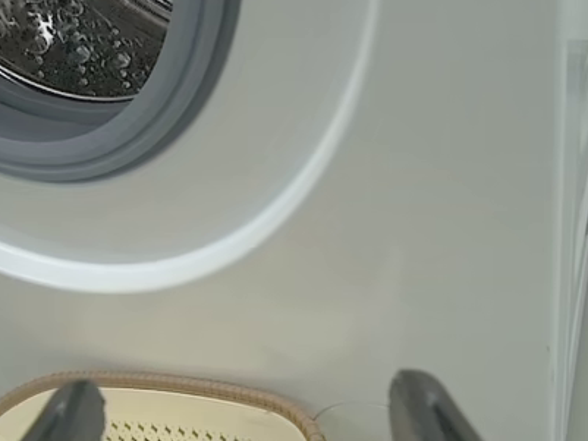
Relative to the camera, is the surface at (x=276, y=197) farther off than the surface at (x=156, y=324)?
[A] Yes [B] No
B
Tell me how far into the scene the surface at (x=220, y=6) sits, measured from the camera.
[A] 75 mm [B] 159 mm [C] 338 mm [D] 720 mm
C
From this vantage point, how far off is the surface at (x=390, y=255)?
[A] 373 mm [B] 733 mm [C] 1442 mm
A
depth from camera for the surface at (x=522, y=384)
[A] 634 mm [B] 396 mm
B
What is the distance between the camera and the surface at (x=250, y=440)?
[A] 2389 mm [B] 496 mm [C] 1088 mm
B
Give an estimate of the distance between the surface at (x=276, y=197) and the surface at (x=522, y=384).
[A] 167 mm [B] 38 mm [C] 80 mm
A
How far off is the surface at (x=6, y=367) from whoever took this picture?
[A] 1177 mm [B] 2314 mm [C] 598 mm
C
